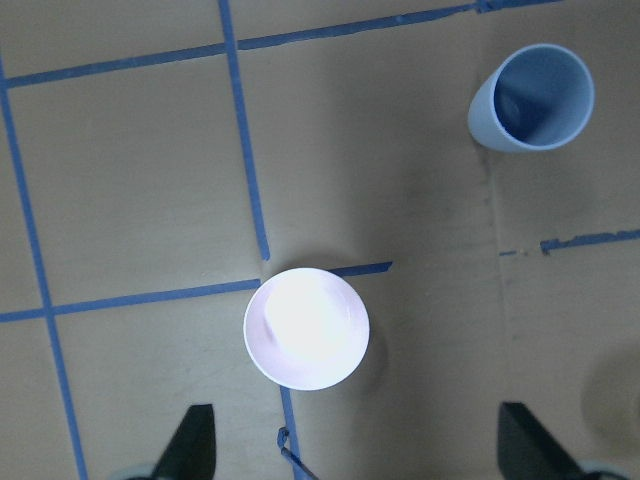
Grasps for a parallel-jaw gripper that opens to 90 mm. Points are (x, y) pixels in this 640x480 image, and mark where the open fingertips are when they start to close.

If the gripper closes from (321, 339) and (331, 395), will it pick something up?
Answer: Yes

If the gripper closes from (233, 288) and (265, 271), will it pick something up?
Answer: No

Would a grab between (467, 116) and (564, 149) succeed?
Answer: Yes

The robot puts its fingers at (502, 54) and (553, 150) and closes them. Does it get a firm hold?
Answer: Yes

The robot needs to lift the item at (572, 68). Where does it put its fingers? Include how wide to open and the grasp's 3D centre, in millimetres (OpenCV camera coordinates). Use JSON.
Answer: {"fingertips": [[505, 53], [547, 153]], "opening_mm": 90, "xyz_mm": [168, -112, 383]}

